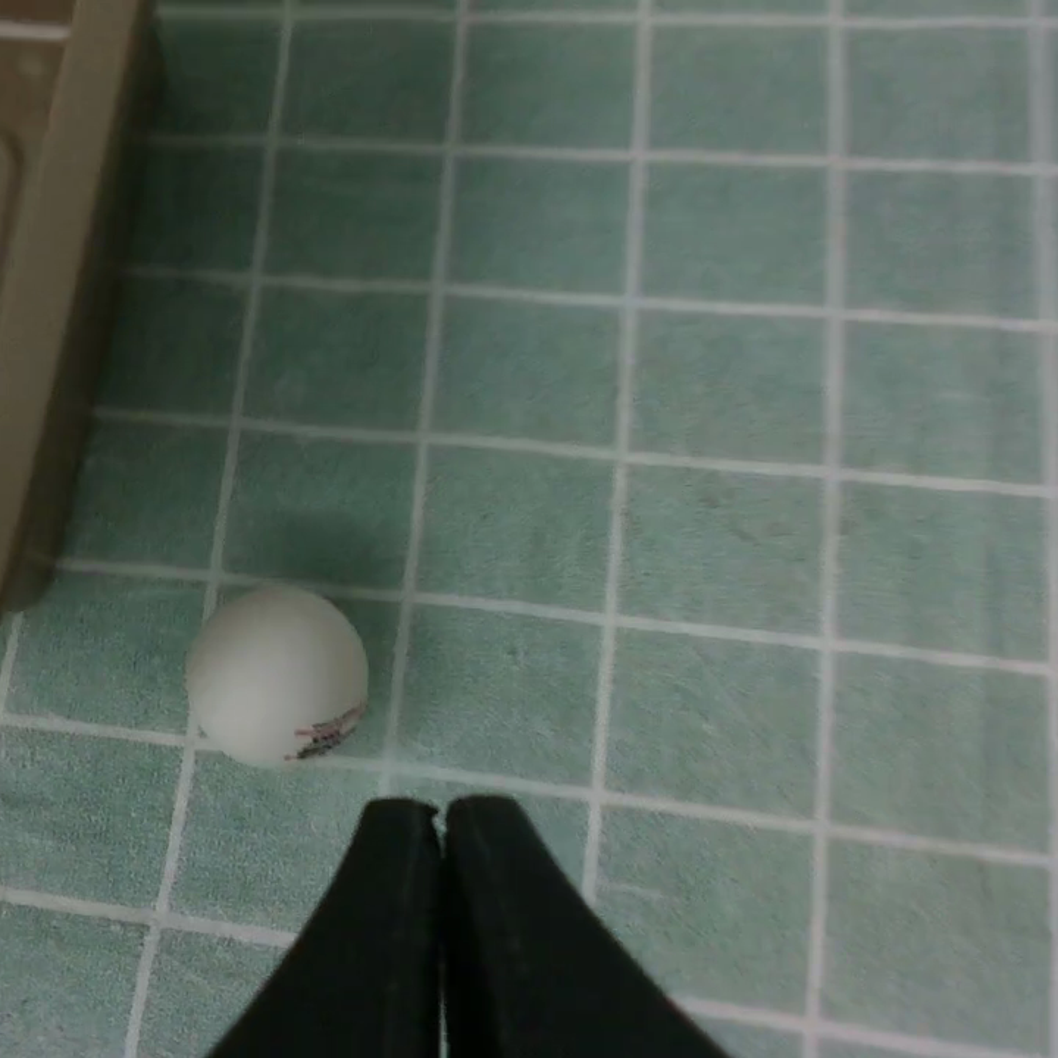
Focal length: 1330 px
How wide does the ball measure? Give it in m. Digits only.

0.040

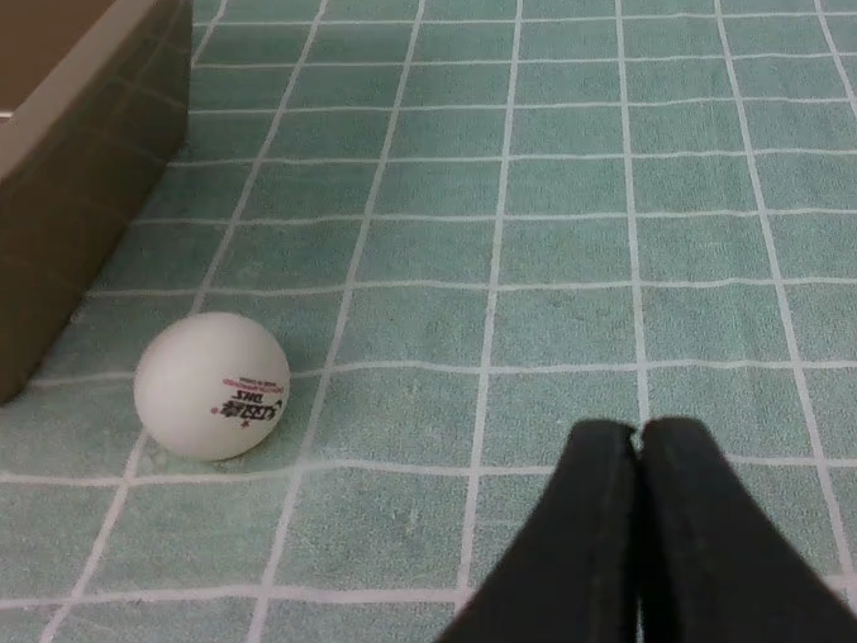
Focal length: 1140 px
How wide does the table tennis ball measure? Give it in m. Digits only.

0.040

